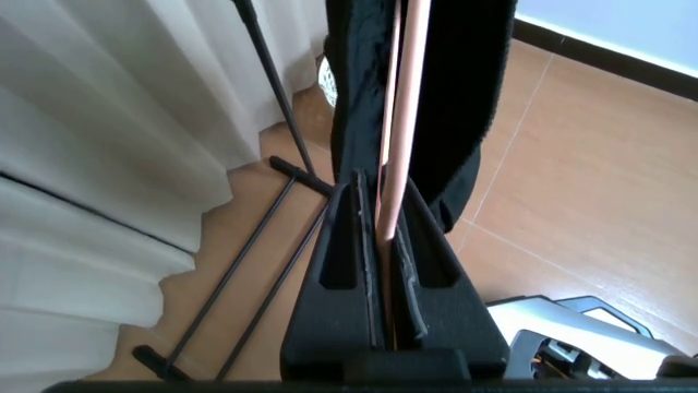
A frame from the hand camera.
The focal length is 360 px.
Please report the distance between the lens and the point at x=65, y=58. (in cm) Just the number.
59.9
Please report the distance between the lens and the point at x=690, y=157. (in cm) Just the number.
121.5
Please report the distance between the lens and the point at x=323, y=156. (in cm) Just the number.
132.8
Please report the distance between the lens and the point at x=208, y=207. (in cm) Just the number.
121.0
